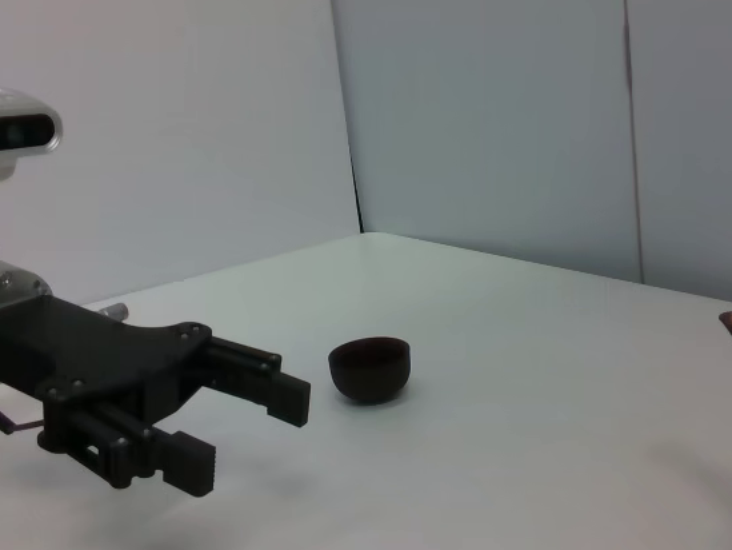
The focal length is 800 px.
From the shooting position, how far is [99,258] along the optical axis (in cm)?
81.3

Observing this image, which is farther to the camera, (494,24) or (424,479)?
(494,24)

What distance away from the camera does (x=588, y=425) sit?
0.431m

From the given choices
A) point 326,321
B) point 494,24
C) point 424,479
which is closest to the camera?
point 424,479

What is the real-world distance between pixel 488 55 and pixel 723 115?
23.7cm

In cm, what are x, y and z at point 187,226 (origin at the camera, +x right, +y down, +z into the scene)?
(-18.9, -5.2, 85.5)

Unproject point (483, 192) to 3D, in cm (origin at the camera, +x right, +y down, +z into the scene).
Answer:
(11.7, -8.2, 80.1)

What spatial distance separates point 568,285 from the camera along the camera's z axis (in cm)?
67.1

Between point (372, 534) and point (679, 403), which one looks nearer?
point (372, 534)

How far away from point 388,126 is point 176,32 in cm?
24.2

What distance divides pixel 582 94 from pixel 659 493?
0.399 meters

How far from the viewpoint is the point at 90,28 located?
30.29 inches

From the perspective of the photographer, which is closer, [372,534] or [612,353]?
[372,534]

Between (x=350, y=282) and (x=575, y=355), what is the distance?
0.942 ft

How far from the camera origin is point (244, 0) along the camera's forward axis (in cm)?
84.8

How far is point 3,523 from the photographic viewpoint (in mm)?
408

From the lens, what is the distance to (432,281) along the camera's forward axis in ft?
2.403

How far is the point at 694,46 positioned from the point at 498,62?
0.197 meters

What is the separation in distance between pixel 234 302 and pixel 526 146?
0.305m

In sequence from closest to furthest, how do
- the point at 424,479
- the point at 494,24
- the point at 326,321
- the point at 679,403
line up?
the point at 424,479
the point at 679,403
the point at 326,321
the point at 494,24

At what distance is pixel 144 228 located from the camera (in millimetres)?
831

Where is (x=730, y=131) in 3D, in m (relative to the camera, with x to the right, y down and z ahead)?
(0.256, -0.101, 0.573)

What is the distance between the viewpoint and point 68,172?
0.782 metres
